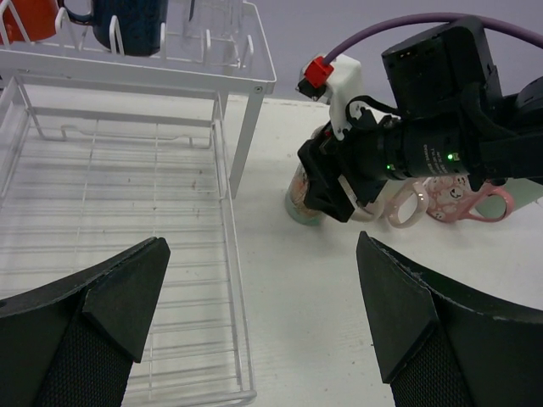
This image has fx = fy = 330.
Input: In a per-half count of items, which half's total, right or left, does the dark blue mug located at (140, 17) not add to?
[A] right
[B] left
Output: A
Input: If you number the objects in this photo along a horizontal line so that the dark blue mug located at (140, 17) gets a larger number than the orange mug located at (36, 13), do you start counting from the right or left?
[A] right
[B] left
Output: B
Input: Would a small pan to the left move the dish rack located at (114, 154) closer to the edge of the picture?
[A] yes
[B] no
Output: B
